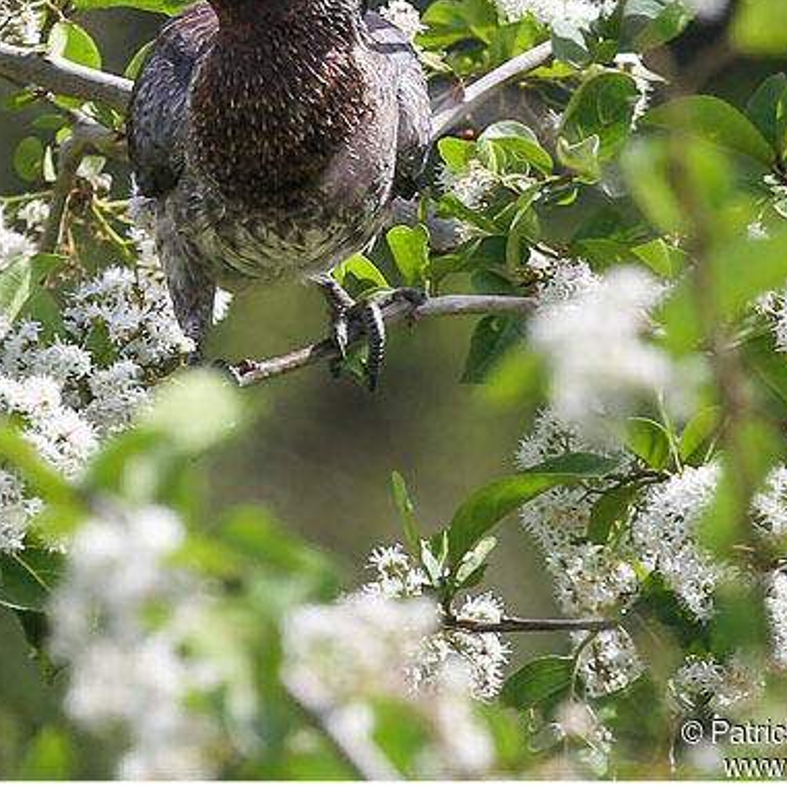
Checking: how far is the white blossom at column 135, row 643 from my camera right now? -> Approx. 40.2 inches
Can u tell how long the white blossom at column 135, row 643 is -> Approx. 3.6 inches
